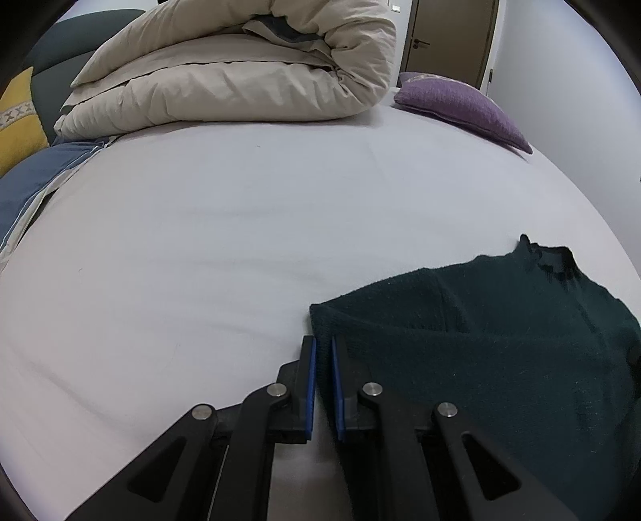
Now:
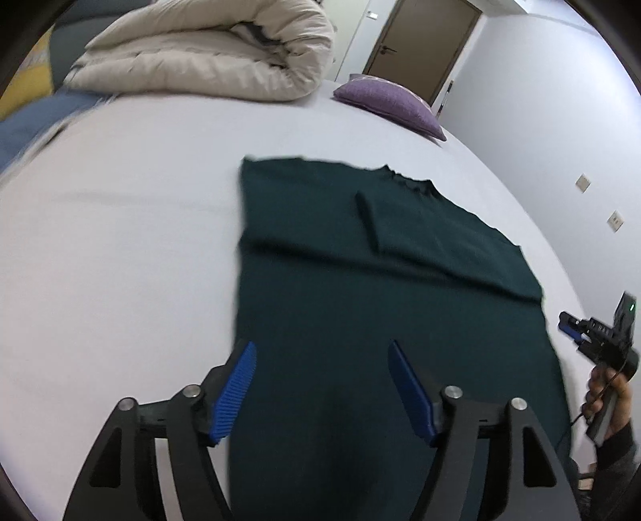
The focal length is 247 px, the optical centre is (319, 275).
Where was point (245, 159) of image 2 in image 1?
[317, 300]
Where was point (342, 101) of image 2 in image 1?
[407, 109]
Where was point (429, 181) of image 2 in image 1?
[565, 249]
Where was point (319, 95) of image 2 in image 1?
[380, 105]
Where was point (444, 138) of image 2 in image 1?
[529, 150]
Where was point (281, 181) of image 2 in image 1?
[406, 361]
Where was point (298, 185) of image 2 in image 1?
[441, 367]
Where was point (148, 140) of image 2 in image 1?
[129, 232]
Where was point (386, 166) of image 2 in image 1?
[524, 238]
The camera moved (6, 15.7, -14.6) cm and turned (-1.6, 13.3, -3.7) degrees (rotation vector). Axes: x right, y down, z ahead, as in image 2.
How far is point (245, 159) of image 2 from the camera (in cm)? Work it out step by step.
Match in image 1: (317, 300)
Lens distortion: too large to triangulate
Estimated depth ≈ 28.0 cm
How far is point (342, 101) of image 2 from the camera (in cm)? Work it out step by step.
Match in image 1: (407, 109)
Lens distortion: too large to triangulate
Estimated depth ≈ 71.6 cm
